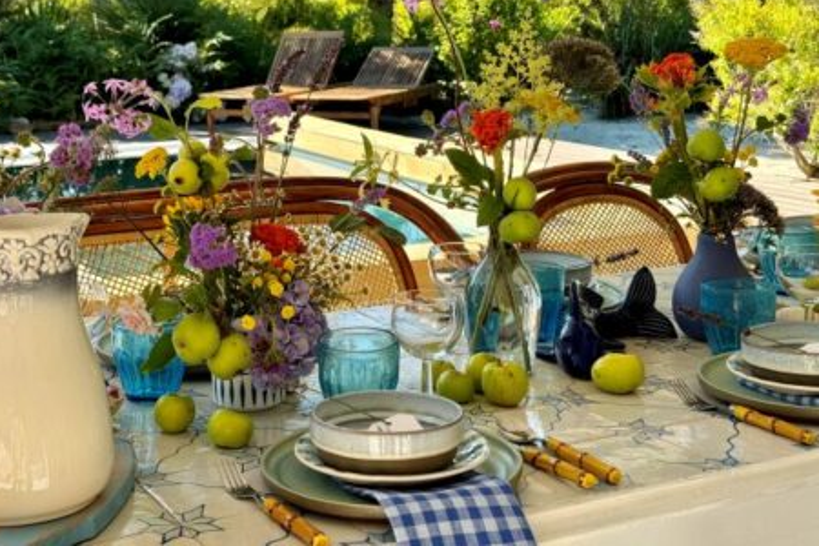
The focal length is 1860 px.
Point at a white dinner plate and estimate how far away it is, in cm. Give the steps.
Pixel: (457, 465)
Endpoints: (297, 459), (488, 455)
Size in pixels = sqrt((488 - 297)**2 + (459 - 455)**2) = 191 px
Physical size ~ 20.9 cm
Distance from the camera = focal length * physical size / size in pixels = 1860 * 20.9 / 191 = 203.5 cm
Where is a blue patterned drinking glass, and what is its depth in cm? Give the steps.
Pixel: (550, 306)
Endpoints: (550, 264), (550, 359)
Size in pixels = 359 - 264 = 95 px
Physical size ~ 13.1 cm
Distance from the camera = focal length * physical size / size in pixels = 1860 * 13.1 / 95 = 256.5 cm
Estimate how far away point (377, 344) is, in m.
2.29
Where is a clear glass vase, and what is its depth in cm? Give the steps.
Pixel: (503, 306)
Endpoints: (497, 241), (508, 359)
Size in pixels = sqrt((508 - 497)**2 + (359 - 241)**2) = 119 px
Physical size ~ 15.2 cm
Distance from the camera = focal length * physical size / size in pixels = 1860 * 15.2 / 119 = 237.6 cm
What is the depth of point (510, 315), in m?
2.38
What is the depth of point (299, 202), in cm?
342.1
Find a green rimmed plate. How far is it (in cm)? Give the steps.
Pixel: (346, 501)
Endpoints: (270, 486), (521, 466)
Size in pixels = sqrt((521 - 270)**2 + (486 - 466)**2) = 252 px
Physical size ~ 27.2 cm
Distance from the camera = focal length * physical size / size in pixels = 1860 * 27.2 / 252 = 200.8 cm
